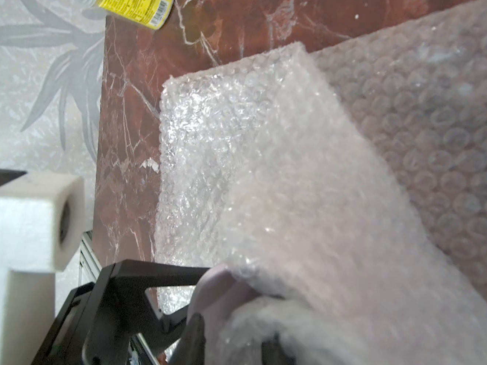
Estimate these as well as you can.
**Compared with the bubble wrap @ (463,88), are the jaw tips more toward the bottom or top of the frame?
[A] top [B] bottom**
[B] bottom

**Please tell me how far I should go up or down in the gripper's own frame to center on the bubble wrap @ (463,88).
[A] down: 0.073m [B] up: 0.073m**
[B] up: 0.073m

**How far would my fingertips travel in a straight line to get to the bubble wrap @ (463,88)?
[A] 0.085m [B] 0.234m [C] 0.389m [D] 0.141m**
[D] 0.141m

